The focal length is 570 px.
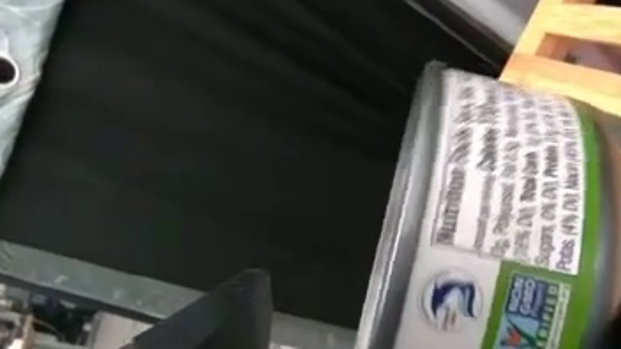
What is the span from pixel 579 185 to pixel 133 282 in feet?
3.606

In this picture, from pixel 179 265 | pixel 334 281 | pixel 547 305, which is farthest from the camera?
pixel 334 281

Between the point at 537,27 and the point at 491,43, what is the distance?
1.041 m

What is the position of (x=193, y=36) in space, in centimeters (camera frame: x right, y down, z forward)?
(-20.4, -24.2, 103.8)

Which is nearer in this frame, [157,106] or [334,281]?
[157,106]

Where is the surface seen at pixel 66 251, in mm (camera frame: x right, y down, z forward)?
(-432, 138, 1045)

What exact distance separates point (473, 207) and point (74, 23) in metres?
0.996

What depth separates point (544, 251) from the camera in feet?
0.260

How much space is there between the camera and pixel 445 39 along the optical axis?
1224 millimetres

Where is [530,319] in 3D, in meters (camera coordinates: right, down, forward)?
(0.031, 0.021, 0.078)

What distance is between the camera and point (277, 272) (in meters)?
1.189

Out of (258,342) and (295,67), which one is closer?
(258,342)

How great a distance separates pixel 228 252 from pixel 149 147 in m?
0.258

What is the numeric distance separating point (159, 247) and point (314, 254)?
317mm

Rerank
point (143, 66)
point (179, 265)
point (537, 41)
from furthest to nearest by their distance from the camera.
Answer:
1. point (179, 265)
2. point (143, 66)
3. point (537, 41)

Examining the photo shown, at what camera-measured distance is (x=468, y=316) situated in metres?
0.079

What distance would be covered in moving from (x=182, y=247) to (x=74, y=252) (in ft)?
0.615

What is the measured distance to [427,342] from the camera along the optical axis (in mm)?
81

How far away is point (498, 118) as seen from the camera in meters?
0.091

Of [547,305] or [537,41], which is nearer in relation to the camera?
[547,305]

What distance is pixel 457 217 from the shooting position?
8.1 centimetres

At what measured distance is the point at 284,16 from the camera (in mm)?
1092

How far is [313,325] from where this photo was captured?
1247 millimetres
